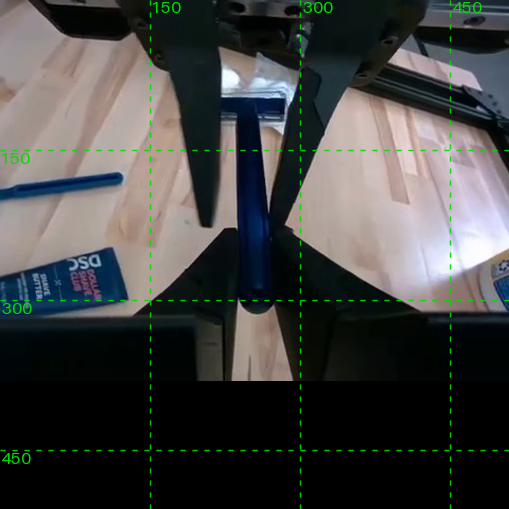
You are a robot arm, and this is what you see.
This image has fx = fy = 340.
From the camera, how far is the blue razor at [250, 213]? 11 cm
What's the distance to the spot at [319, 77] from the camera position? 11 cm
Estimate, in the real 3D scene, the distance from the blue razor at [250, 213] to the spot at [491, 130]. 60 cm
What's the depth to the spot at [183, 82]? 11 cm
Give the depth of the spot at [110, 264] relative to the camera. 25 cm
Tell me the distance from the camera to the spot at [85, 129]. 33 cm
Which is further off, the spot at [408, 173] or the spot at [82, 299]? the spot at [408, 173]
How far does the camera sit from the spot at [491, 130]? 57 cm
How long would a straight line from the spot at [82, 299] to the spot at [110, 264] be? 3 cm
